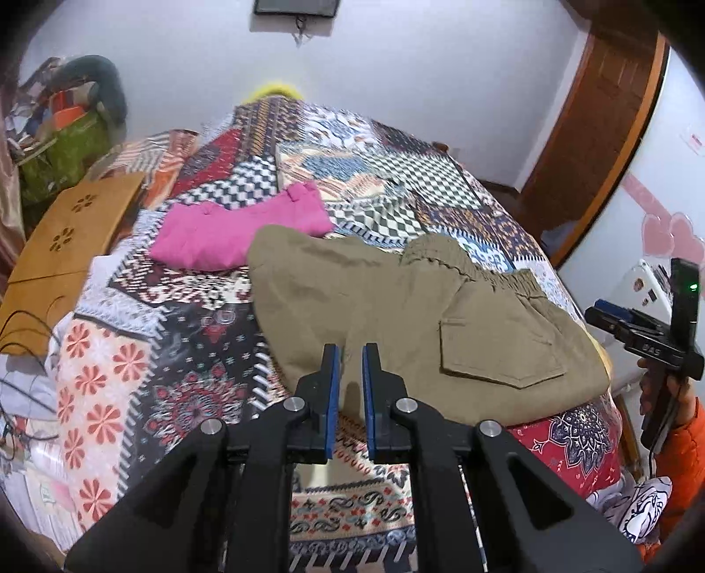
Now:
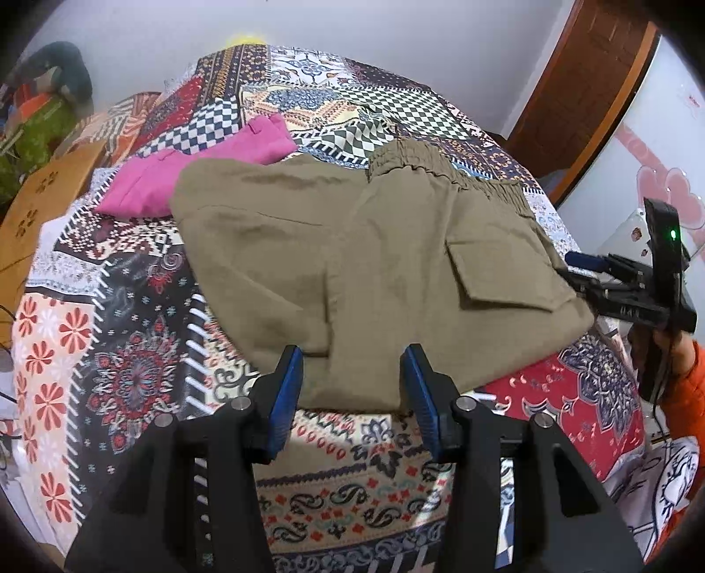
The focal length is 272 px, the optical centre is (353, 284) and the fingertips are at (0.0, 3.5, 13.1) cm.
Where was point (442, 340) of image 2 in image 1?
[431, 396]
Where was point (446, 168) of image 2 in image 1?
[457, 260]
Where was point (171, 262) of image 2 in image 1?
[225, 317]
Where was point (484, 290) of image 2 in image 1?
[459, 364]
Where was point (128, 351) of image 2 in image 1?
[185, 387]
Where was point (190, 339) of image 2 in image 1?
[256, 387]
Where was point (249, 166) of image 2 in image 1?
[303, 238]
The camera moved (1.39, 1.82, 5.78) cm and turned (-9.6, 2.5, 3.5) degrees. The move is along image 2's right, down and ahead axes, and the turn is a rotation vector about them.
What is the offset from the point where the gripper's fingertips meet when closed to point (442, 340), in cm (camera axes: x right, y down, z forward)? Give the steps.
Match in image 1: (431, 396)
Lens distortion: too large to triangulate
Depth by eye ≈ 12.2 cm
Right of the camera ≈ 4.2 cm
Down from the camera ≈ 2.7 cm
Offset = (right, down, depth) - fingertips = (4.2, 2.7, 12.2) - (0.0, 3.5, 13.1) = (4.2, -0.8, -0.9) cm
Would closing now pinch that exact spot? maybe
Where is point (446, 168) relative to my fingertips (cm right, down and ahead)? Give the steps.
Match in image 1: (457, 260)
Lens distortion: too large to triangulate
Depth by eye ≈ 19.6 cm
Right of the camera ≈ 7.5 cm
Down from the camera ≈ -9.4 cm
Offset = (right, down, depth) - fingertips = (7.5, -9.4, 19.6) - (0.0, 3.5, 13.1) = (7.5, -12.9, 6.5) cm
Would closing now pinch that exact spot? no
